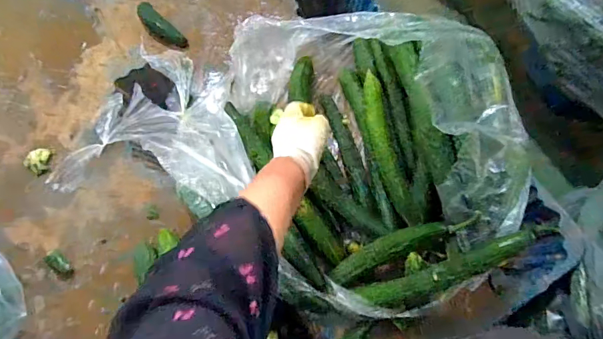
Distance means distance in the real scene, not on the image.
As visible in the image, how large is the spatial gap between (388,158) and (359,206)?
90mm

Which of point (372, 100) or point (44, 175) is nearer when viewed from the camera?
point (372, 100)

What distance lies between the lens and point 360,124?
730 millimetres

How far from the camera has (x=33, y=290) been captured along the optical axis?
2.163 ft

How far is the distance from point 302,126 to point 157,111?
311 mm

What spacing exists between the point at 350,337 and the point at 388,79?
396 millimetres

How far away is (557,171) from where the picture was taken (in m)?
0.829

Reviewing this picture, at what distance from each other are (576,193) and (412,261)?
0.424 m

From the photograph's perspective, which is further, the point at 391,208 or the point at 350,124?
the point at 350,124

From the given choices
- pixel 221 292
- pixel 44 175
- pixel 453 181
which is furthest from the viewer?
pixel 44 175

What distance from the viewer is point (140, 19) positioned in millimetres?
815

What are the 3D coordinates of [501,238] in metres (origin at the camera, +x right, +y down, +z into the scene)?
(0.248, 0.085, 0.508)

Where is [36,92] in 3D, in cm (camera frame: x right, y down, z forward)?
(-51.4, -14.9, 79.7)

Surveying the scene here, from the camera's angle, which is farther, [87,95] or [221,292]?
[87,95]

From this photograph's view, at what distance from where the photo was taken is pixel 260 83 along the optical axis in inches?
28.88

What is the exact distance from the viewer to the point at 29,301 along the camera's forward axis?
65.2cm

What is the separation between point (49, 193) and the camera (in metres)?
0.719

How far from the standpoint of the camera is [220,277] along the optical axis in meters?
0.338

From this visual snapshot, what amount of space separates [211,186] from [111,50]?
400 mm

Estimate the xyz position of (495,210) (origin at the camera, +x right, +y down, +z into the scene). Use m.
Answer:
(0.249, 0.053, 0.525)

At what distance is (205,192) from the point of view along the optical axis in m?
0.626

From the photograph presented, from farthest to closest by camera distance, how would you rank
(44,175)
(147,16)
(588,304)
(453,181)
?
(147,16)
(44,175)
(588,304)
(453,181)

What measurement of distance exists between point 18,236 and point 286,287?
475mm
